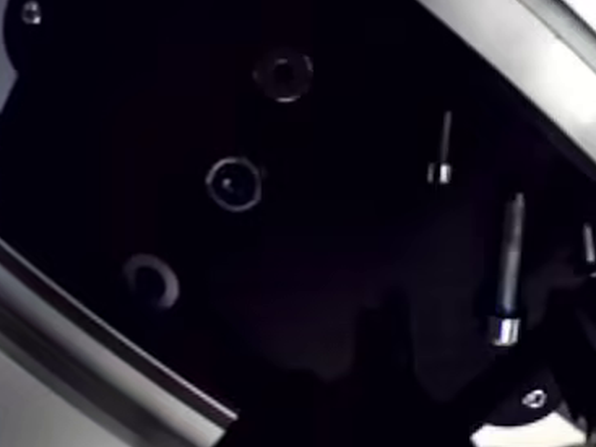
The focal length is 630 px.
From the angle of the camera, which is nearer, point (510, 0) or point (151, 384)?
point (510, 0)

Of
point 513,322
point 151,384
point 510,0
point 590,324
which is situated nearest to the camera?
point 590,324

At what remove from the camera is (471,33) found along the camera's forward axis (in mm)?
176

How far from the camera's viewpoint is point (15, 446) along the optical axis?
0.886 feet

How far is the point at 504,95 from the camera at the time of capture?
17.5 cm

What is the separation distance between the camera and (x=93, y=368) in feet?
0.84

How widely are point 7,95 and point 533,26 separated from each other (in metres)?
0.18

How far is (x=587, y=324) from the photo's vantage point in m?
0.14

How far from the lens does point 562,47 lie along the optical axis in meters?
0.17

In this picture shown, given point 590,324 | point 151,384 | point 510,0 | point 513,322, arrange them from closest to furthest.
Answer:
point 590,324, point 510,0, point 513,322, point 151,384

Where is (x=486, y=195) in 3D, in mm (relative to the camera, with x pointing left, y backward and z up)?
(-58, -187, 9)

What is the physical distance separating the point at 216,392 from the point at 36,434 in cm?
10.4

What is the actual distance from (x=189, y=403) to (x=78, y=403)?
0.05m

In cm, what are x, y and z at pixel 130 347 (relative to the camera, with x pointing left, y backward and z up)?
(7.0, -24.7, -5.0)

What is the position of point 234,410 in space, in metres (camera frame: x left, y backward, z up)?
(0.025, -0.229, -0.070)

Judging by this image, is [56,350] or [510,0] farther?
[56,350]

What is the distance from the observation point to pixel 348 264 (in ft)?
0.67

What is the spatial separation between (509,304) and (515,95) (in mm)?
67

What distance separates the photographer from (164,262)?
21.7cm

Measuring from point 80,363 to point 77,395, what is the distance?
1.5cm

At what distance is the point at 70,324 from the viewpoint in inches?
9.80

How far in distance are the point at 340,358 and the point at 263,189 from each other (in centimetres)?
7.0
